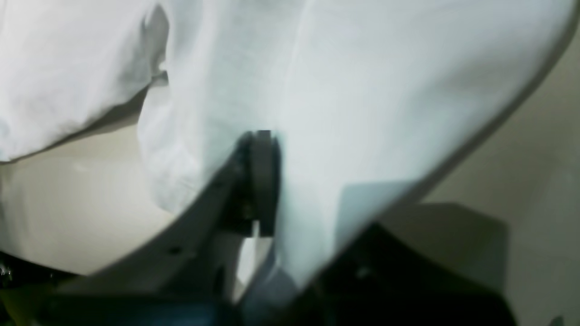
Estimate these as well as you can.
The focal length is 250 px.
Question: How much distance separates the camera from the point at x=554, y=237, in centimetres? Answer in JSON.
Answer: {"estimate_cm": 10.0}

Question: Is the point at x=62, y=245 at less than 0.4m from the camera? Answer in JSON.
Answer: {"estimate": true}

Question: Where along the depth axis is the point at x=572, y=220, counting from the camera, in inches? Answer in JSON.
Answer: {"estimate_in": 3.9}

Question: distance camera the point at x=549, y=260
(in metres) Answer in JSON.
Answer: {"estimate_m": 0.101}

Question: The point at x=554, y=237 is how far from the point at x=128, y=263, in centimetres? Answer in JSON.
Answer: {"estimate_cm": 15.2}

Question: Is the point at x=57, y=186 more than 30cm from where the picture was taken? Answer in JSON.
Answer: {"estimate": false}

